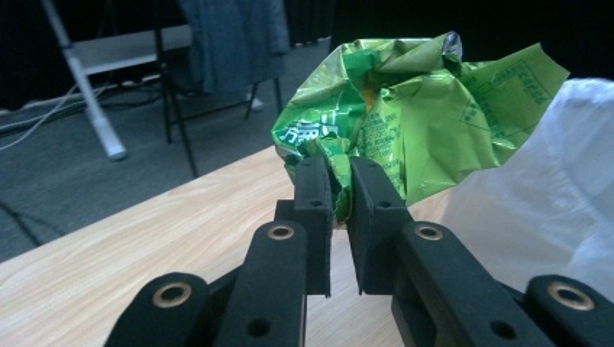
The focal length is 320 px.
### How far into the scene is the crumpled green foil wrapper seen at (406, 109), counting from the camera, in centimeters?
12.5 cm.

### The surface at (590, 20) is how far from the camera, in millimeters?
1089 mm.

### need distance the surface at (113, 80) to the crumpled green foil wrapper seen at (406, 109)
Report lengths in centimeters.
233.2 cm.

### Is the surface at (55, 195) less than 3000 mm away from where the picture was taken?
Yes.

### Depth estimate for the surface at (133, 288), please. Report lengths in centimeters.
34.2 cm.

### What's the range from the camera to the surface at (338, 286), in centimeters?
35.6 cm.

